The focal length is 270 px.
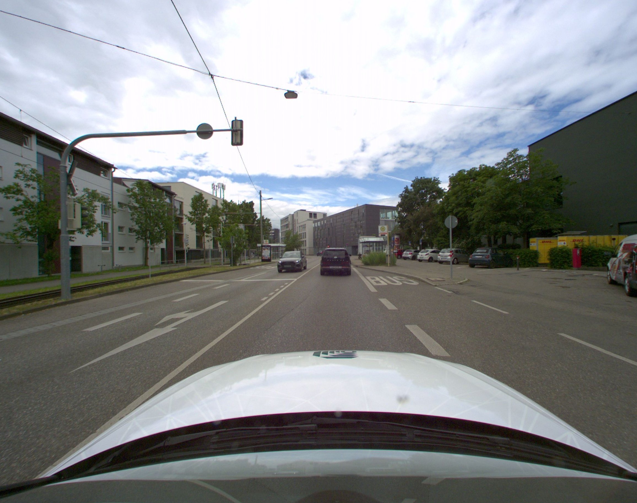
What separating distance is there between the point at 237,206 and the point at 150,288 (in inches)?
1400

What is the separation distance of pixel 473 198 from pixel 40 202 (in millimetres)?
34805

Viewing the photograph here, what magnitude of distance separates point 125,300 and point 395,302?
8851 millimetres

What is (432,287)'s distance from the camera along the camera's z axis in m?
10.2

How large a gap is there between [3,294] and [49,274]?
9.36 m

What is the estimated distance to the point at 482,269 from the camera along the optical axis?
1704 centimetres

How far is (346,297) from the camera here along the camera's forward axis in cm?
852

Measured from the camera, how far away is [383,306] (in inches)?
275

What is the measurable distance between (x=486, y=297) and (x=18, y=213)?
26.7 metres

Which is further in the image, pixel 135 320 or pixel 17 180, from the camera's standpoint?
pixel 17 180

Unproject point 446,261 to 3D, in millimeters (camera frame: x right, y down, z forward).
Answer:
(11893, 900, 24115)

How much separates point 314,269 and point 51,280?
1781cm

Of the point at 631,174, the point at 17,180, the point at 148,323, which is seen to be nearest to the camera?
the point at 148,323

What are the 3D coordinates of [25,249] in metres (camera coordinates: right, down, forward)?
(-20.95, -0.13, 20.23)

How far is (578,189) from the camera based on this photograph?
21.2 metres

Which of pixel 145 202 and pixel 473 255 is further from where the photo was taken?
pixel 145 202

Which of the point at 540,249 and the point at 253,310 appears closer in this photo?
the point at 253,310

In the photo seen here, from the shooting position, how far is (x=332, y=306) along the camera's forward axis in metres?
7.16

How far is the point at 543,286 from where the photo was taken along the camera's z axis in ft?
30.8

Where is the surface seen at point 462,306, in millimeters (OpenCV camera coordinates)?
(3732, 1389, 6703)

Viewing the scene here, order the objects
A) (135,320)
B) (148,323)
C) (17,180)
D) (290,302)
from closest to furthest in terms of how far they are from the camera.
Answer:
(148,323)
(135,320)
(290,302)
(17,180)

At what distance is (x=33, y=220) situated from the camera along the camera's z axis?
18.3 m

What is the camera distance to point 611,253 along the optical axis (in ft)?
29.7
